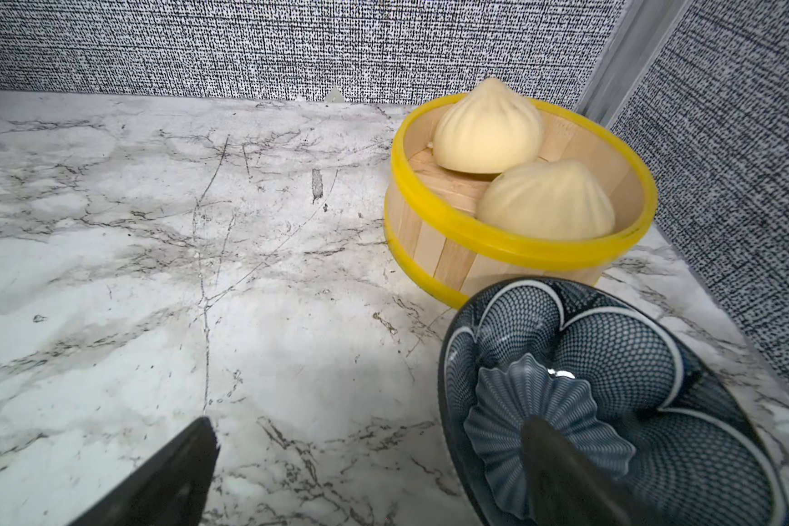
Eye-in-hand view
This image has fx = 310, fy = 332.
Query: Distance, please: fingertips to the steamer basket at 438,247.
Result: 111 millimetres
Query: my fingertips and the dark blue patterned dish at 626,359, less than 300 millimetres apart?
Result: yes
